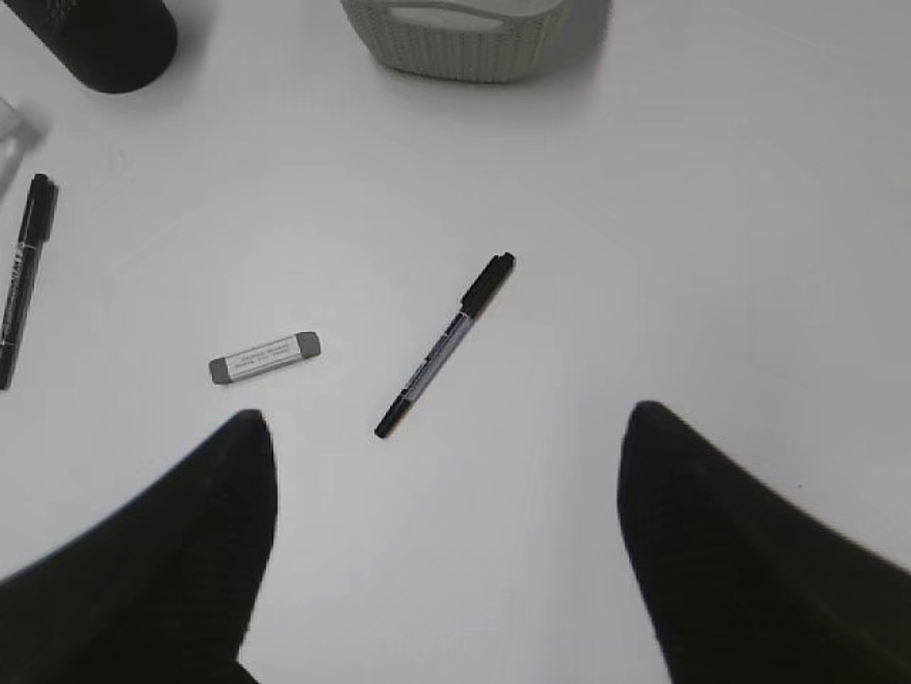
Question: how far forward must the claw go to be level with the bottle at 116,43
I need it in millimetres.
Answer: Approximately 376 mm

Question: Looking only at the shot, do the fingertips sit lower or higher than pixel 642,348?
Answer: Lower

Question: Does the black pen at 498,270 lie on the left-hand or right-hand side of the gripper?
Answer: Right

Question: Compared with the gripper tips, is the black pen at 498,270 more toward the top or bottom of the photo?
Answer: Top

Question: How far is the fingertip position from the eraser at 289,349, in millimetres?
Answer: Approximately 316 mm

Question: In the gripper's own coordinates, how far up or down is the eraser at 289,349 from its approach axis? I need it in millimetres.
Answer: 120 mm down

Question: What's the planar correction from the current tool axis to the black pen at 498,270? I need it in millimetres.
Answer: 35 mm to the right / 80 mm down

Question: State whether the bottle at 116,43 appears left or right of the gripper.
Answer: Left

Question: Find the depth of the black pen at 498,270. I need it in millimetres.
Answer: Approximately 433 mm

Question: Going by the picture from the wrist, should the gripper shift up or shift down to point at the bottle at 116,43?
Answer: Up

